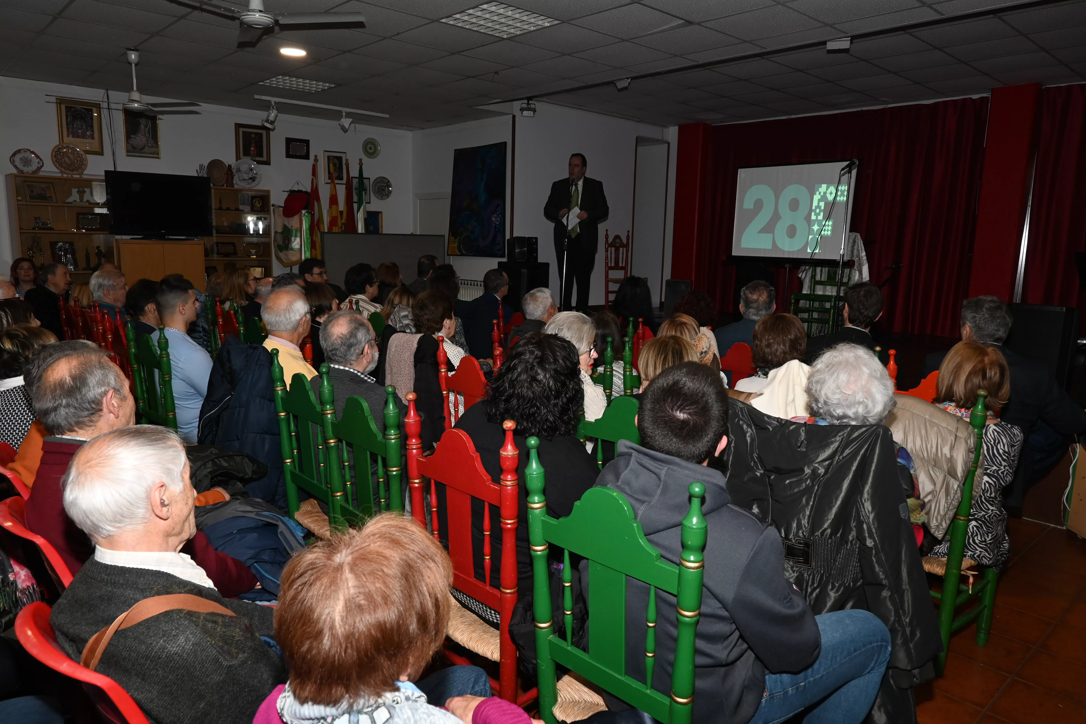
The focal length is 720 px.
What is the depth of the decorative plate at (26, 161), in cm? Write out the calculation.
Opposite edges: (9, 161), (43, 161)
True size: about 31.9 cm
Apparent size = 43 - 9 = 34 px
Distance = focal length * true size / apparent size = 720 * 31.9 / 34 = 675.5 cm
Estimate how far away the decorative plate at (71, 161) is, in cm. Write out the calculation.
Opposite edges: (50, 158), (87, 158)
True size: about 35.5 cm
Apparent size = 87 - 50 = 37 px
Distance = focal length * true size / apparent size = 720 * 35.5 / 37 = 690.8 cm
